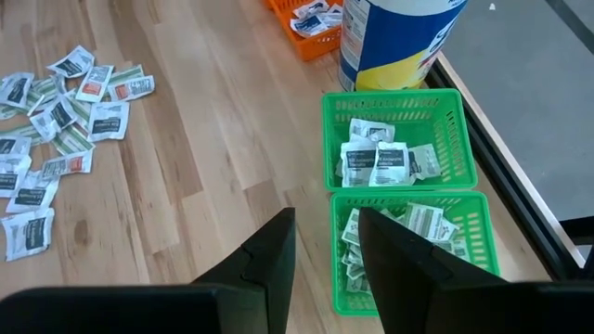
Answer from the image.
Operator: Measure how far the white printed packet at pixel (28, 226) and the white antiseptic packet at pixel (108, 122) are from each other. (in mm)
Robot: 155 millimetres
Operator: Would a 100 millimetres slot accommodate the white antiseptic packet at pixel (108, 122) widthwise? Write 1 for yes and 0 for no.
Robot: 1
